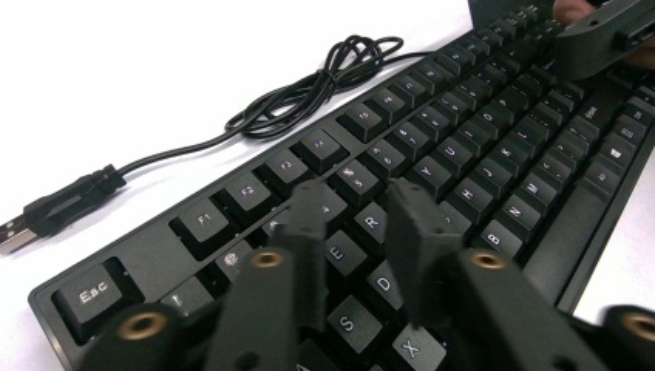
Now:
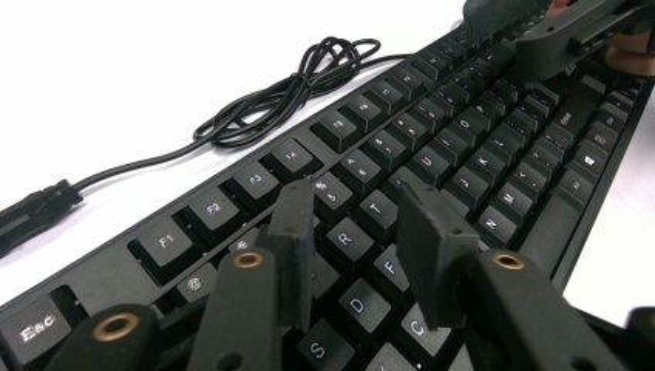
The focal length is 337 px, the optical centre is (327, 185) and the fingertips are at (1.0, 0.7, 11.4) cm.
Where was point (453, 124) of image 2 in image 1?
[476, 117]
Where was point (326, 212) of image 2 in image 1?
[353, 197]
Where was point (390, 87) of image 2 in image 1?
[413, 81]
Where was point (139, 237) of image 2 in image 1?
[180, 215]
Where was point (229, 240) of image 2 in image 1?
[262, 221]
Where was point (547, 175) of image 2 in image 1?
[572, 167]
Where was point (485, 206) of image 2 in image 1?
[509, 196]
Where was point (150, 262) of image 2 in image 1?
[190, 238]
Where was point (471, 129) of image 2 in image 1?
[494, 121]
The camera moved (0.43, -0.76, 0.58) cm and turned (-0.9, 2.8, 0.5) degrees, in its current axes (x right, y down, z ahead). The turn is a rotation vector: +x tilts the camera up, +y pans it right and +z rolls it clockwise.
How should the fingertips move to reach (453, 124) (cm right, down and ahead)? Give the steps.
In image 1: (476, 117)
Lens distortion: small
Without the rotation = (476, 117) rotated by (0.9, -2.8, -0.5) degrees = (457, 112)
Shift in y = 112 - 124 = -12 px
Pixels from centre = 112 - 185 = -73 px
Depth = (focal length * move down - pixels from centre * move ahead) / shift = (337 * (-0.76) - (-73) * 0.58) / (-12) = (-256.12 - (-42.34)) / (-12) = -213.78 / (-12) = 17.8 cm
Right of the camera = (x - centre x) * depth / focal length = (453 - 327) * 17.8 / 337 = 6.7 cm
Down from the camera = (y - centre y) * depth / focal length = (124 - 185) * 17.8 / 337 = -3.2 cm
From the fingertips = (right, down, depth) - fingertips = (6.7, -3.2, 17.8) - (1.0, 0.7, 11.4) = (5.7, -3.9, 6.4) cm
If I closed now, would that point be between the fingertips? no
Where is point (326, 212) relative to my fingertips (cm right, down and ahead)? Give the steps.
In image 1: (353, 197)
Lens distortion: small
Without the rotation = (353, 197) rotated by (0.9, -2.8, -0.5) degrees = (337, 192)
Shift in y = 192 - 212 = -20 px
Pixels from centre = 192 - 185 = 7 px
Depth = (focal length * move down - pixels from centre * move ahead) / shift = (337 * (-0.76) - 7 * 0.58) / (-20) = (-256.12 - 4.06) / (-20) = -260.18 / (-20) = 13.0 cm
Right of the camera = (x - centre x) * depth / focal length = (326 - 327) * 13.0 / 337 = 0.0 cm
Down from the camera = (y - centre y) * depth / focal length = (212 - 185) * 13.0 / 337 = 1.0 cm
From the fingertips = (right, down, depth) - fingertips = (0.0, 1.0, 13.0) - (1.0, 0.7, 11.4) = (-1.0, 0.3, 1.6) cm
If I closed now, would that point be between the fingertips? maybe
